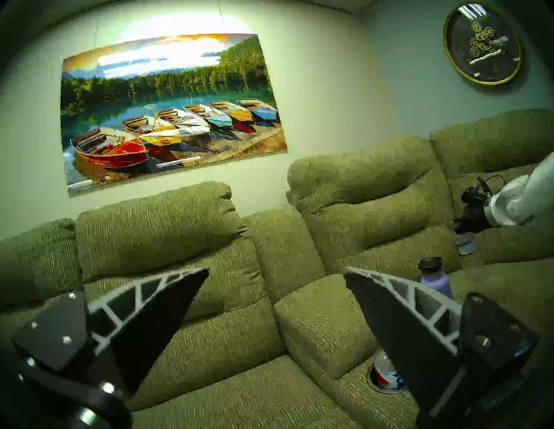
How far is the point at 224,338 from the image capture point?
0.61 meters

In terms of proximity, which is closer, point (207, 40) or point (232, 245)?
point (232, 245)

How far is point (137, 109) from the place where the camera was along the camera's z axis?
971 mm

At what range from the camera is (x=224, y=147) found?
3.750 feet

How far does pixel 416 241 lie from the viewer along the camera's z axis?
84.4 cm

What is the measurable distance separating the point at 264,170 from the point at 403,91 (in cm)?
135.4

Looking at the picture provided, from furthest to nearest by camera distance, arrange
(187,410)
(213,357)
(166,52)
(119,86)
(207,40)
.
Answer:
(207,40) → (166,52) → (119,86) → (213,357) → (187,410)

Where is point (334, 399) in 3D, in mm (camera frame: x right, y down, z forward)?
(134, 425, 414)

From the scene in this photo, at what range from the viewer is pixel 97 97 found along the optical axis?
886 millimetres

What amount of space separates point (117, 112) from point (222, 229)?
2.838 ft

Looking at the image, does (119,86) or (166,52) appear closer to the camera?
(119,86)

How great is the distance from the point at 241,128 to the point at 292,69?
578mm

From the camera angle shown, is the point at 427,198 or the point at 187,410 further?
the point at 427,198

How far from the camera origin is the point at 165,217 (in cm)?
65.6

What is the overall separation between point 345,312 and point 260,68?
138.1cm

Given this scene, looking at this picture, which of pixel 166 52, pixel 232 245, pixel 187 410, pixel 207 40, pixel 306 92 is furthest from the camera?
pixel 306 92

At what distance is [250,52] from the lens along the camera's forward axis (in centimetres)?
120.1

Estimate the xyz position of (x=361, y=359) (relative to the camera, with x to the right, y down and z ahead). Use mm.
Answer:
(200, 336, 440)

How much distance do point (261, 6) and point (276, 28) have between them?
228 mm

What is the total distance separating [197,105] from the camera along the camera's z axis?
1.09 meters

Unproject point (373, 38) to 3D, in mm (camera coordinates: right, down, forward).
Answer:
(867, -1548, 1582)

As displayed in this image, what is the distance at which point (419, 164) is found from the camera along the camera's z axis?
90.6 centimetres

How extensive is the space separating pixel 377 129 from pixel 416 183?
2.841ft
